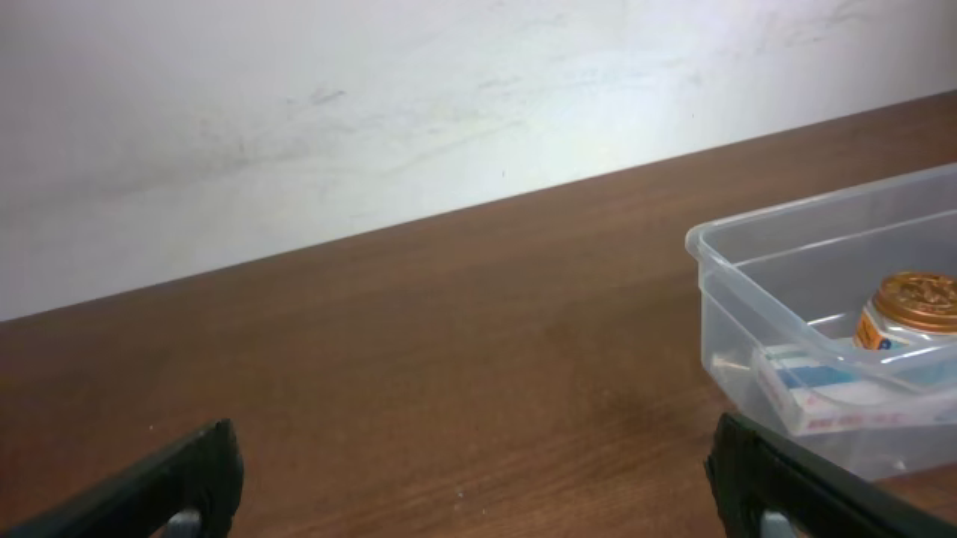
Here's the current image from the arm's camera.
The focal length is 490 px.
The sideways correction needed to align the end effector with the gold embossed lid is 9 inches to the right.
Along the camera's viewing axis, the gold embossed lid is 9 inches out.
